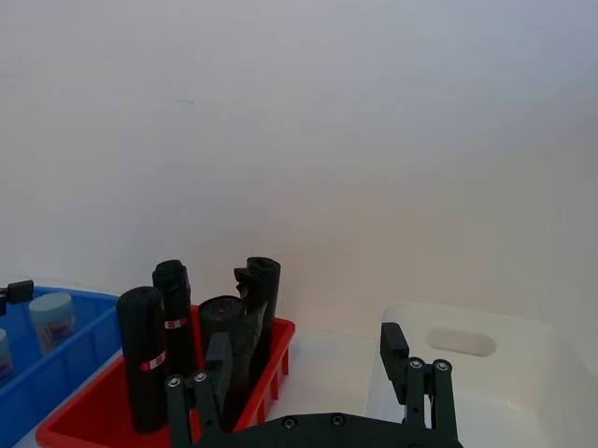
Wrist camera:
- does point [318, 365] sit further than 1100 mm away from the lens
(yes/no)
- no
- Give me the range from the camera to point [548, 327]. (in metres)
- approximately 0.411 m
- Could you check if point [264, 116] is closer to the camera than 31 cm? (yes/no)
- no
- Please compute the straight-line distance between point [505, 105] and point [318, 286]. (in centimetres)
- approximately 35.7 cm
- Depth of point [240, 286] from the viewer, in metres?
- approximately 0.451 m
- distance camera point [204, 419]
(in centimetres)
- approximately 11.9 cm
